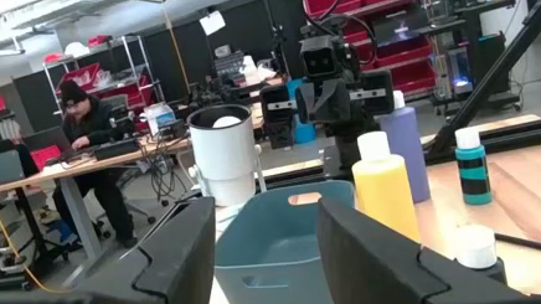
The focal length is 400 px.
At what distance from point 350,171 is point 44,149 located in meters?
2.491

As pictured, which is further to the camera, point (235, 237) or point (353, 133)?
point (353, 133)

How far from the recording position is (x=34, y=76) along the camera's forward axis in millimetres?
4739

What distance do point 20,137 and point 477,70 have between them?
3.861 metres

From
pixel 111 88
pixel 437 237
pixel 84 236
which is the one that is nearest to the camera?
pixel 437 237

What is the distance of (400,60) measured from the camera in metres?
4.074

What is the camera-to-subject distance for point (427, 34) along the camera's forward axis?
12.379 feet

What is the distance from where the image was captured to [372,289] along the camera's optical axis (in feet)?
0.247

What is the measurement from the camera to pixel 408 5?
3902 millimetres

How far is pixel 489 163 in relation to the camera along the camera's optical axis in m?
0.685

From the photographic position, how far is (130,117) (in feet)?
8.974

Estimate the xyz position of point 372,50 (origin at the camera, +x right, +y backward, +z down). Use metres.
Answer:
(0.895, -3.652, -0.902)

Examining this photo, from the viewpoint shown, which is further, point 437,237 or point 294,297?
point 437,237

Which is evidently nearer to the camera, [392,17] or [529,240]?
[529,240]

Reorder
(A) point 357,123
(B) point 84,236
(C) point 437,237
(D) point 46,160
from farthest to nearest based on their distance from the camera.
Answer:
(B) point 84,236, (D) point 46,160, (A) point 357,123, (C) point 437,237

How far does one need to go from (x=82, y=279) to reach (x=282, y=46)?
290.8 centimetres

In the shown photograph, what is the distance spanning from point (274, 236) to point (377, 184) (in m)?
0.212

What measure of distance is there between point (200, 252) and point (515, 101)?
178.58 inches

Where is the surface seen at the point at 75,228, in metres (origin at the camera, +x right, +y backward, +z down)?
(-1.444, -2.837, 0.569)

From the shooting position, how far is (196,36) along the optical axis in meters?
4.573

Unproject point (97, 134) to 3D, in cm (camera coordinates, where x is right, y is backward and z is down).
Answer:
(-119.2, -265.7, -11.9)

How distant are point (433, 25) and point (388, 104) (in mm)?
3679

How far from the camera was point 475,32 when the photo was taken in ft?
12.295
